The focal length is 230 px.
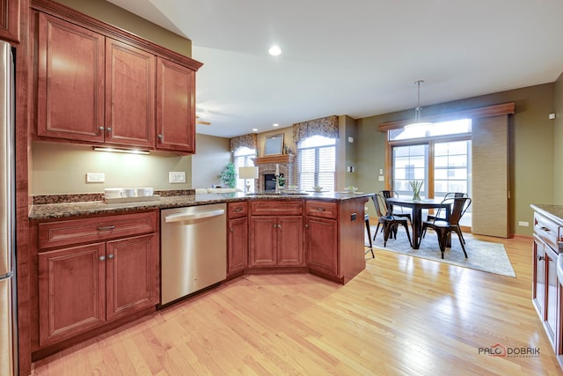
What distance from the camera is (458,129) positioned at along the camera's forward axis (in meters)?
4.75

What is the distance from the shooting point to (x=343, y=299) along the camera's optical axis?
210cm

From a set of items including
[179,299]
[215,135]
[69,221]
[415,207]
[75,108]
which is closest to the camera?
[69,221]

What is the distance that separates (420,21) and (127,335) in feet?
12.7

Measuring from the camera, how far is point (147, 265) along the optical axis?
179 cm

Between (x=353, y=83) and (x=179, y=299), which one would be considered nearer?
(x=179, y=299)

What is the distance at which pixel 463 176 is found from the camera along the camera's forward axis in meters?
4.81

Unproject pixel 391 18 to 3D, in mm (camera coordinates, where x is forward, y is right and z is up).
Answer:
(2336, 1141, 1745)

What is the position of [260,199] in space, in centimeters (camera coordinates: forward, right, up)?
(254, -23, -13)

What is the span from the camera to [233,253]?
7.96 feet

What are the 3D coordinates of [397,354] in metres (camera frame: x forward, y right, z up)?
(1.44, 0.74, -1.06)

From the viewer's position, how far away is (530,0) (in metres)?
2.09

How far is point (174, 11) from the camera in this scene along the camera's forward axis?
2.18 metres

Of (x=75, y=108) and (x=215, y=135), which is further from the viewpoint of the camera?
(x=215, y=135)

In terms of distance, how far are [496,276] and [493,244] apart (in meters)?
1.74

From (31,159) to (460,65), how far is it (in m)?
5.03

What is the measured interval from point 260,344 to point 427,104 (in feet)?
18.5

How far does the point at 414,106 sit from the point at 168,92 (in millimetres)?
5175

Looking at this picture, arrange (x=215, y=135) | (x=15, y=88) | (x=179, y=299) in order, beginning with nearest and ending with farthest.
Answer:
(x=15, y=88) < (x=179, y=299) < (x=215, y=135)

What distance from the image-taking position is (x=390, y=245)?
384 cm

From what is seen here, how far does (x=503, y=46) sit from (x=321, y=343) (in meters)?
3.98

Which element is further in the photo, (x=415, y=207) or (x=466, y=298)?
(x=415, y=207)

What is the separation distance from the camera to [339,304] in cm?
203
